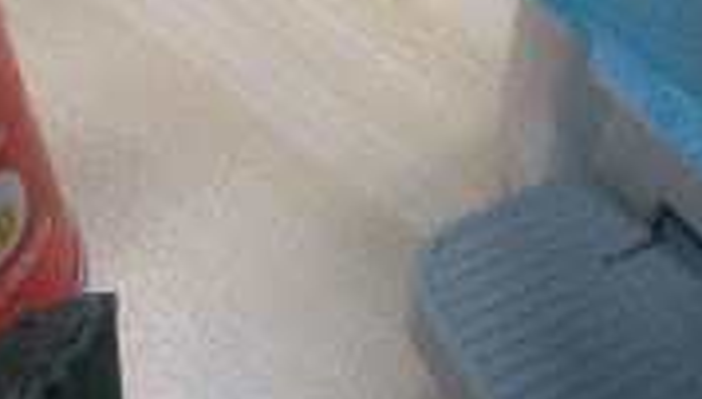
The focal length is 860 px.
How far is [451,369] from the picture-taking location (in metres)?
0.10

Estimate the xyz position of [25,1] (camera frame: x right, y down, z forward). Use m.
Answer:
(-0.079, -0.048, 0.214)

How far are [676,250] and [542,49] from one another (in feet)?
0.14

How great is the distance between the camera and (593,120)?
0.13 metres

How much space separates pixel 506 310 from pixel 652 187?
0.087 ft

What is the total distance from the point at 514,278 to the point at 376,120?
8.6 cm

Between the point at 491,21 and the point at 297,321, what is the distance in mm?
101

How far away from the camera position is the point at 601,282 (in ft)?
0.35

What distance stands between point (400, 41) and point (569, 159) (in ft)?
0.26

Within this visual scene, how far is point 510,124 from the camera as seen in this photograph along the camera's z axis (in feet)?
0.53

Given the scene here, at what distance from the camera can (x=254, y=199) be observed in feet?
0.56

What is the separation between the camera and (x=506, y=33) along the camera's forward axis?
0.692ft

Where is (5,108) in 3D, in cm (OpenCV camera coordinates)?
(-4.7, -1.2, 11.9)

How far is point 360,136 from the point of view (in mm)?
184

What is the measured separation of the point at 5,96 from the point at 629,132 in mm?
88

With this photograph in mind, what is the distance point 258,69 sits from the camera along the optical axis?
19.9 centimetres

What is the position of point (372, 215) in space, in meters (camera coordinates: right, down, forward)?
(0.004, 0.003, 0.169)

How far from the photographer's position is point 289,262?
16.0 cm

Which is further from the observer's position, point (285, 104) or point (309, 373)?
point (285, 104)
